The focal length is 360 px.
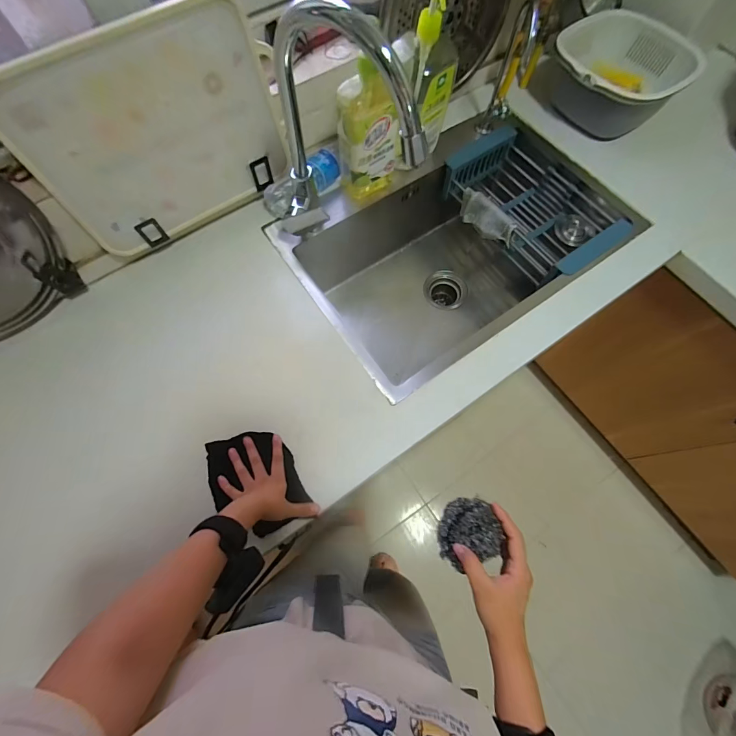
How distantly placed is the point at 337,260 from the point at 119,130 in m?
0.518

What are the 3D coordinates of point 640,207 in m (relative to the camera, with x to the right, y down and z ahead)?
(0.721, -0.425, 0.960)

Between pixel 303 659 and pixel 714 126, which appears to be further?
pixel 714 126

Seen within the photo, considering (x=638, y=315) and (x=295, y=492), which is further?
(x=638, y=315)

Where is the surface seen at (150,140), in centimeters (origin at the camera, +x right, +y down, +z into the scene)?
(-33.3, -34.7, 55.5)

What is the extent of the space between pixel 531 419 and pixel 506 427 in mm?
90

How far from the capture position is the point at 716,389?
2.582ft

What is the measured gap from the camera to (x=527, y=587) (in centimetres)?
38.2

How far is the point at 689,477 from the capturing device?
100.7cm

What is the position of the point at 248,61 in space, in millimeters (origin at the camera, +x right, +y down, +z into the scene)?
(-180, -464, 550)

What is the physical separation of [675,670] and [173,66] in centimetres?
184.3

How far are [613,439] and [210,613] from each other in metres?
1.231

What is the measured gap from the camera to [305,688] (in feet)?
0.752

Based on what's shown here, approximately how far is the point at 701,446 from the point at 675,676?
2.372ft

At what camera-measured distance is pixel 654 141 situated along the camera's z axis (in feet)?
2.892

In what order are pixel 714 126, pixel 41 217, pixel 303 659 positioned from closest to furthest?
pixel 303 659
pixel 41 217
pixel 714 126

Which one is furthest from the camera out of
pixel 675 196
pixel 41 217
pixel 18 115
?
pixel 675 196

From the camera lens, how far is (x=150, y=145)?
0.559 meters

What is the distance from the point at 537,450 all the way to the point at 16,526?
1.389 metres

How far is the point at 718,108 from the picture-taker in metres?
0.772

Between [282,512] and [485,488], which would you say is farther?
[485,488]

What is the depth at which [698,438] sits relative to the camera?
0.908m

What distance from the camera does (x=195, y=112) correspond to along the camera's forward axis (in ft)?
1.824
